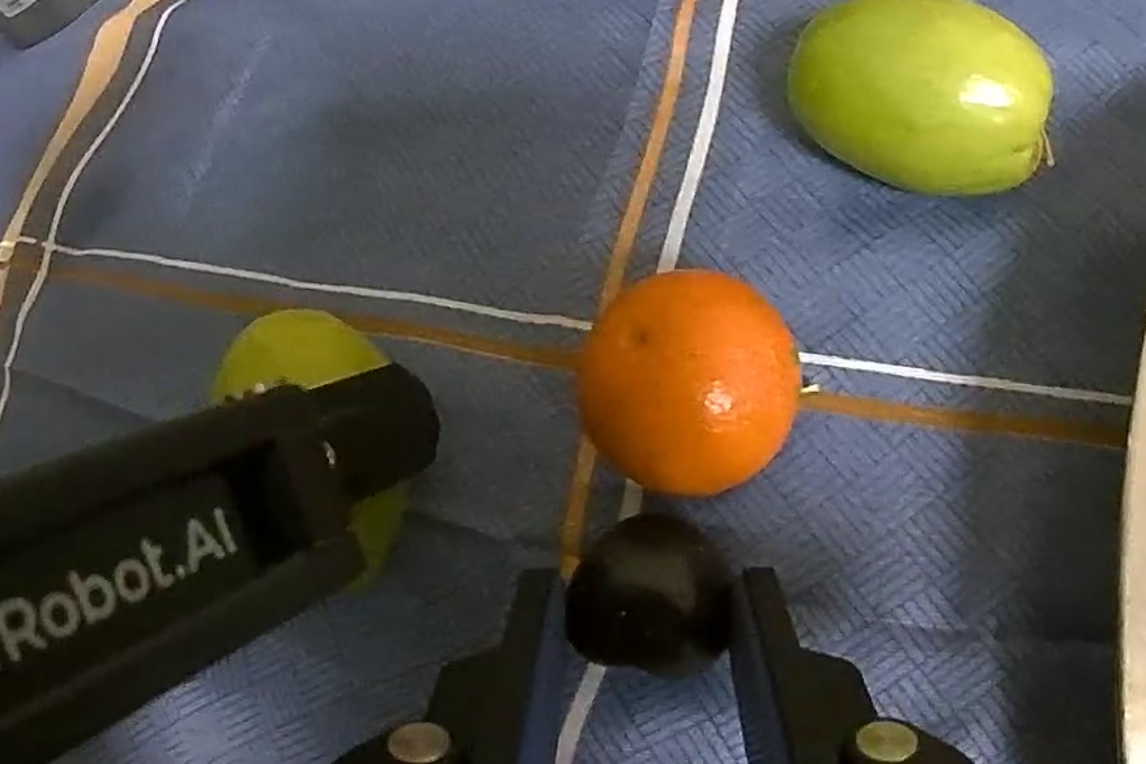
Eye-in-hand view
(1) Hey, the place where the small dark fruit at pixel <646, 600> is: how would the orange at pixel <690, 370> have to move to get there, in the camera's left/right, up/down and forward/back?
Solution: Left by 6 mm, down by 34 mm, forward by 0 mm
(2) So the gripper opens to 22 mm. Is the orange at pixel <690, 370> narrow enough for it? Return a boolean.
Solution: False
